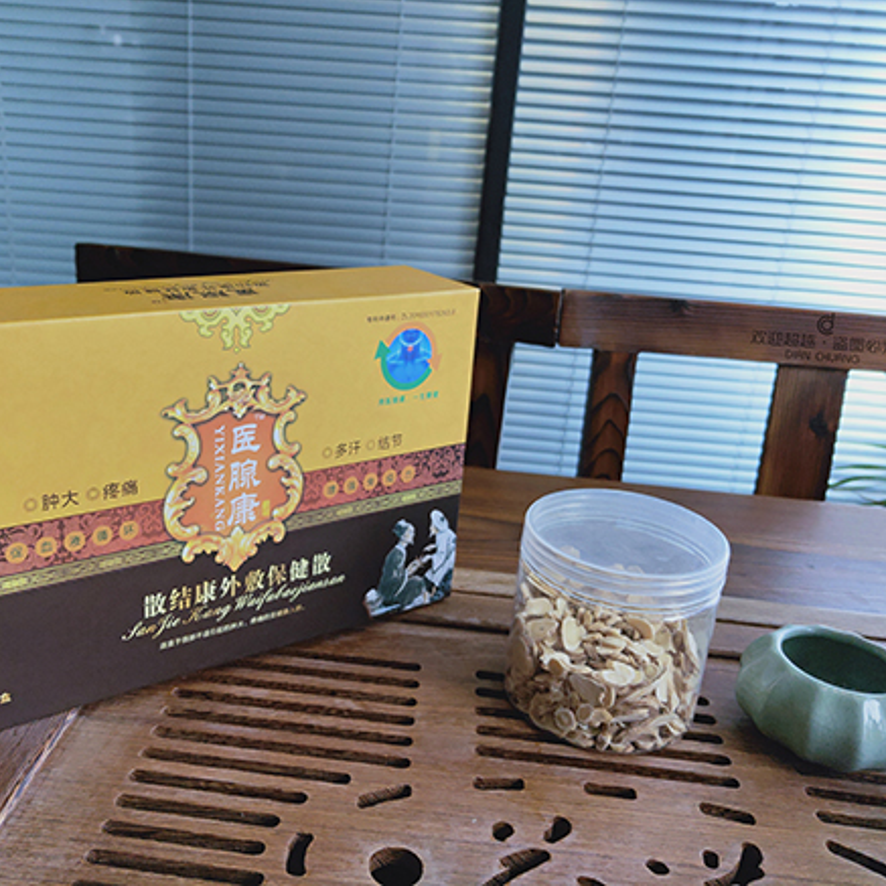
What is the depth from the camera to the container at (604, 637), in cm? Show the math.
Opposite edges: (617, 490), (619, 753)
Actual size parallel to the image plane ≈ 12.5 cm
Size in the image = √((619 - 617)² + (753 - 490)²) = 263 px
Focal length ≈ 800 px
Depth = focal length × actual size / size in the image = 800 × 12.5 / 263 = 38.0 cm
